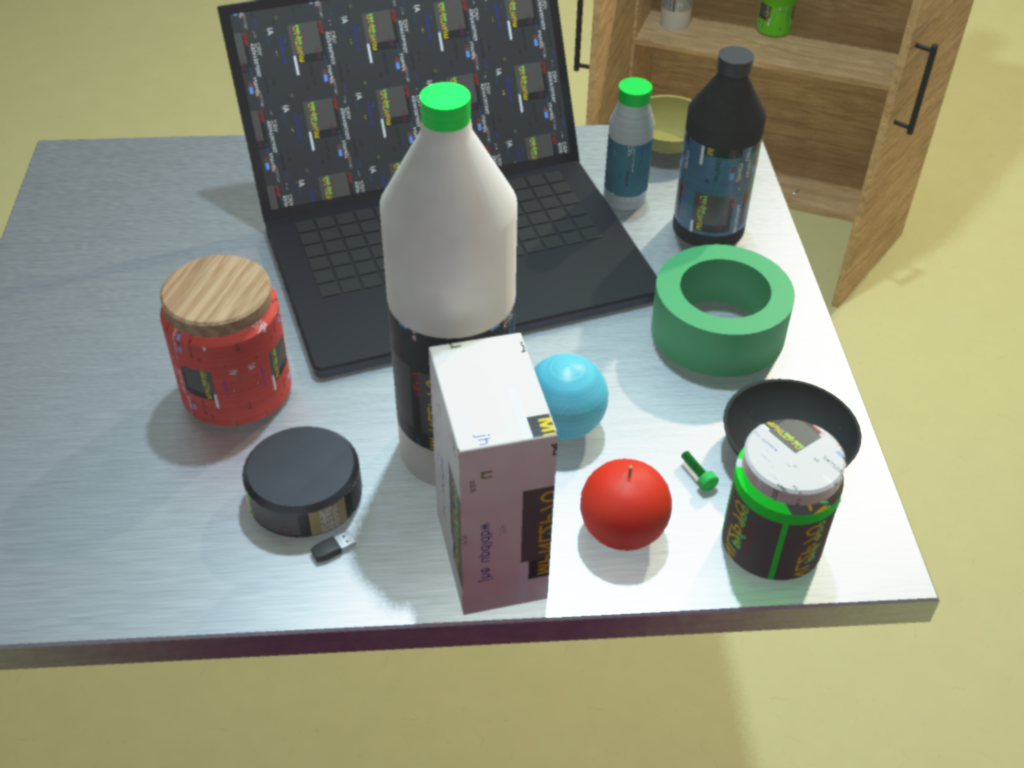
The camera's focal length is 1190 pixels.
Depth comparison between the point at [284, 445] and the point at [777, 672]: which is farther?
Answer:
Between the point at [284, 445] and the point at [777, 672], the greater distance from the camera belongs to the point at [777, 672].
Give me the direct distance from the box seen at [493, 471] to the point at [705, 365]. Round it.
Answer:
As the crow flies, the box seen at [493, 471] to the point at [705, 365] is 32 cm.
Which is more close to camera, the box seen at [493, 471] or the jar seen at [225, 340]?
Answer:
Of the two, the box seen at [493, 471] and the jar seen at [225, 340], the one nearest the camera is the box.
